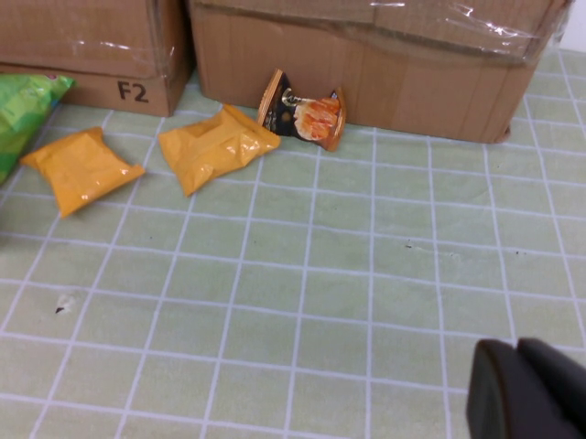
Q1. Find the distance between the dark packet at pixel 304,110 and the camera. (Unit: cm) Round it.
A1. 48 cm.

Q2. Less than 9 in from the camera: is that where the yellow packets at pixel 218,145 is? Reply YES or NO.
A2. NO.

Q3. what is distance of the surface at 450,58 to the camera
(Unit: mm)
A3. 438 mm.

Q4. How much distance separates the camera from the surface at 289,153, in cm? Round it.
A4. 48 cm.

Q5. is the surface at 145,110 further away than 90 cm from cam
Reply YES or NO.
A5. NO.

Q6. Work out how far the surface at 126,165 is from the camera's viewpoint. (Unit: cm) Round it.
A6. 43 cm.

